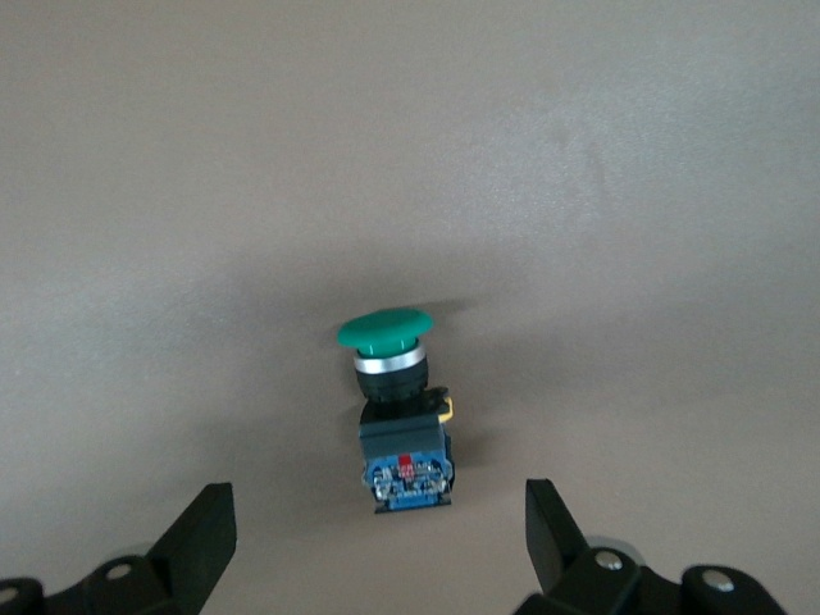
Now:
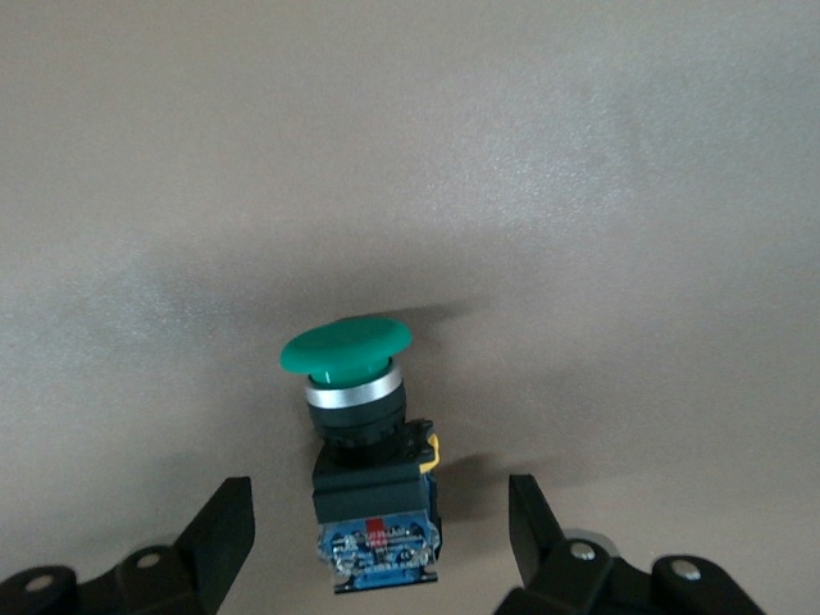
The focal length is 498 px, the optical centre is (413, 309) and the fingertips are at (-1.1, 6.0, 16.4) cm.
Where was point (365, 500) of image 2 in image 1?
[397, 442]
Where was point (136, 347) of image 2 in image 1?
[222, 332]
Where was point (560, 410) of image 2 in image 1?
[547, 381]
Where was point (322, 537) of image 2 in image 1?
[365, 470]
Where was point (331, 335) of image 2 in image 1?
[373, 320]
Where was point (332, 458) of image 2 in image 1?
[373, 410]
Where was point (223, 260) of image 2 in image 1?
[290, 266]
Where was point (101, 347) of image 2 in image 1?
[196, 332]
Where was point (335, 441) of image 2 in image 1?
[376, 397]
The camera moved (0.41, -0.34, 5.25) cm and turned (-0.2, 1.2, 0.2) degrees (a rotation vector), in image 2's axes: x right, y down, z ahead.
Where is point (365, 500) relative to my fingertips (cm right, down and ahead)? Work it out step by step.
Match in image 1: (397, 442)
Lens distortion: small
Without the rotation = (397, 442) rotated by (0.2, -1.2, -0.2) degrees = (387, 440)
Parallax in y = 440 − 500 = -60 px
Pixels from centre = 440 − 309 = 131 px
Depth = (focal length × move down − pixels from centre × move ahead) ÷ parallax = (498 × (-0.34) − 131 × 5.25) ÷ (-60) = (-169.32 − 687.75) ÷ (-60) = -857.07 ÷ (-60) = 14.3 cm
Right of the camera = (x − centre x) × depth ÷ focal length = (365 − 413) × 14.3 ÷ 498 = -1.4 cm
Down from the camera = (y − centre y) × depth ÷ focal length = (500 − 309) × 14.3 ÷ 498 = 5.5 cm
From the fingertips = (right, down, depth) − fingertips = (-1.4, 5.5, 14.3) − (-1.1, 6.0, 16.4) = (-0.3, -0.5, -2.1) cm
Between the fingers? yes
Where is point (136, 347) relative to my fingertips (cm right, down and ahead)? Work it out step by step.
Match in image 1: (222, 332)
Lens distortion: small
Without the rotation = (222, 332) rotated by (0.2, -1.2, -0.2) degrees = (210, 331)
Parallax in x = 210 − 136 = 74 px
Pixels from centre = 210 − 413 = -203 px
Depth = (focal length × move right − pixels from centre × move ahead) ÷ parallax = (498 × 0.41 − (-203) × 5.25) ÷ 74 = (204.18 − (-1065.75)) ÷ 74 = 1269.93 ÷ 74 = 17.2 cm
Right of the camera = (x − centre x) × depth ÷ focal length = (136 − 413) × 17.2 ÷ 498 = -9.6 cm
Down from the camera = (y − centre y) × depth ÷ focal length = (347 − 309) × 17.2 ÷ 498 = 1.3 cm
From the fingertips = (right, down, depth) − fingertips = (-9.6, 1.3, 17.2) − (-1.1, 6.0, 16.4) = (-8.5, -4.7, 0.8) cm
Between the fingers? no
